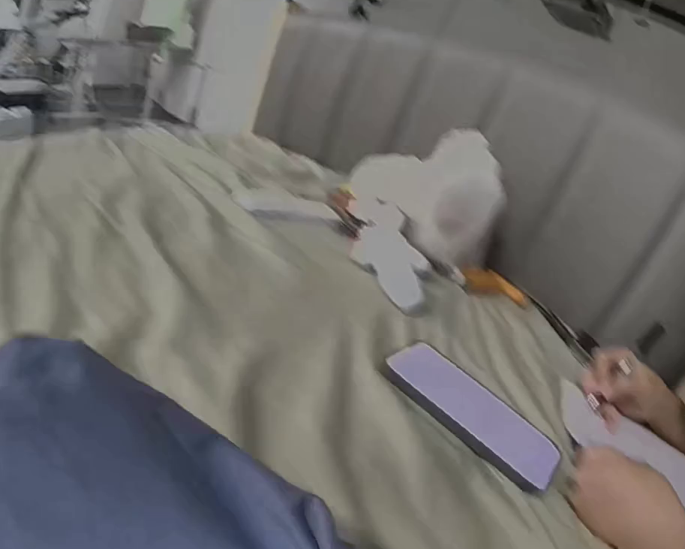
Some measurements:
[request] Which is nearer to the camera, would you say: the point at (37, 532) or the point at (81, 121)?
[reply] That would be the point at (37, 532).
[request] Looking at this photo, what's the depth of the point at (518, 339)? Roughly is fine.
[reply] Maybe 503 millimetres.
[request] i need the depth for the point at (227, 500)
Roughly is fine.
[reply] 150 millimetres from the camera.
